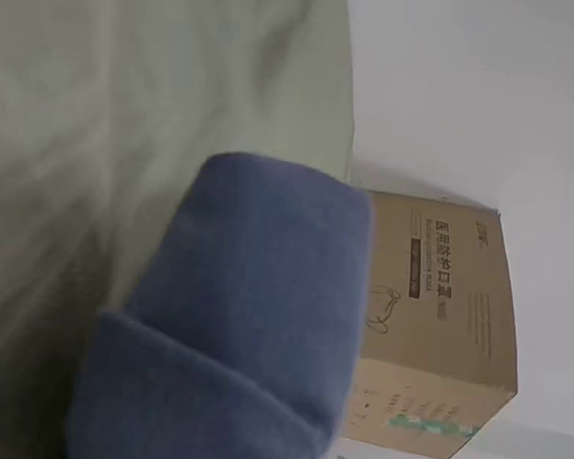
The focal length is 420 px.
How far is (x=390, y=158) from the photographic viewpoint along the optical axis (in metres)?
1.269

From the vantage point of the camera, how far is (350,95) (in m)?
1.021

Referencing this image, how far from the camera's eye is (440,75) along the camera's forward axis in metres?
1.050

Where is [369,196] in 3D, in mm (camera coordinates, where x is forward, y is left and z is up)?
(1353, -265, 110)

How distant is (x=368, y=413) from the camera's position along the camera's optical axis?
1114 millimetres

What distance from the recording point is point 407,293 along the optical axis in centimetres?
107.4

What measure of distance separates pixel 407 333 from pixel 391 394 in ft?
0.542

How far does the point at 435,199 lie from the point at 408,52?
48.1 cm

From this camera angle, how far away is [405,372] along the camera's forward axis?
36.59 inches

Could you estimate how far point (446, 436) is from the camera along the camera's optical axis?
42.88 inches

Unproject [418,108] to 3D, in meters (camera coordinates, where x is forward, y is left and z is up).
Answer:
(1.135, -0.373, 0.340)

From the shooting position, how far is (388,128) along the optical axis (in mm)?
1202

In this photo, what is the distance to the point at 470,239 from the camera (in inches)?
48.06

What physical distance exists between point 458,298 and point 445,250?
16.8 cm

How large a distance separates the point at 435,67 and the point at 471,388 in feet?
2.539

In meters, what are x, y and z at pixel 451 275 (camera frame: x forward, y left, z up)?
(1.120, -0.455, -0.098)
